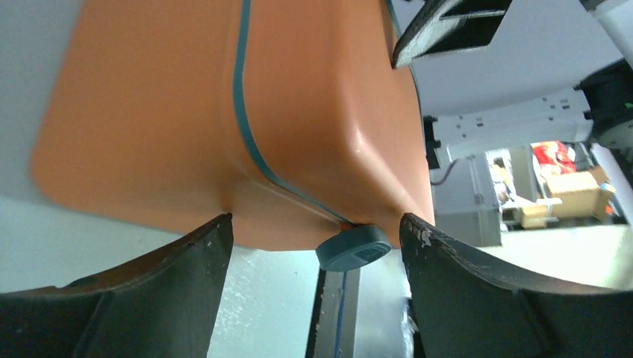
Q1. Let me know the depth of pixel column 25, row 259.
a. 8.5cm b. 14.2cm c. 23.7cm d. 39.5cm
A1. b

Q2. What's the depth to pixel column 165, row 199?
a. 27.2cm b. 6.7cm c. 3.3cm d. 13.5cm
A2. d

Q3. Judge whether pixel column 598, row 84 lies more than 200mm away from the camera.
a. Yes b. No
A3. a

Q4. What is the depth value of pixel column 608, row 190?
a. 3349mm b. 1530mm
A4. a

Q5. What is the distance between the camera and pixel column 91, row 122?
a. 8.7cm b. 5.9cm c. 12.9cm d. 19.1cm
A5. c

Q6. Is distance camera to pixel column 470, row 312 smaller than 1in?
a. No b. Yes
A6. a

